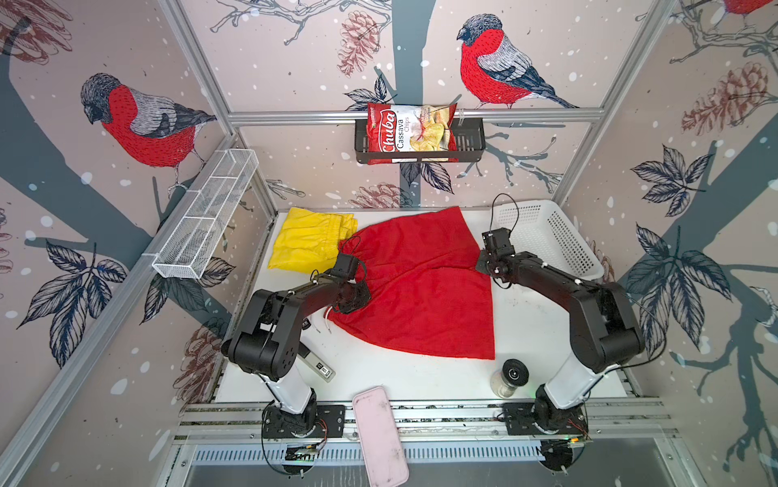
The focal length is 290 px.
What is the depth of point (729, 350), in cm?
61.2
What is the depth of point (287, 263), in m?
1.043
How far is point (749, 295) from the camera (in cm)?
56.8
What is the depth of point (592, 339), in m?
0.475
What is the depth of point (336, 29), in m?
0.810
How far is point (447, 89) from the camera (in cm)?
93.4
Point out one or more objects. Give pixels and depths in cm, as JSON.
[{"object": "grey white remote device", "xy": [313, 362], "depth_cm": 80.5}, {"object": "pink silicone case", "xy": [379, 437], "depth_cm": 70.3}, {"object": "jar with black lid", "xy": [513, 374], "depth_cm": 71.3}, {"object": "red cassava chips bag", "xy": [398, 132], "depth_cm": 91.4}]
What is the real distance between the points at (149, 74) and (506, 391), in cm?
115.8
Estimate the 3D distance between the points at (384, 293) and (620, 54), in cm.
99.3
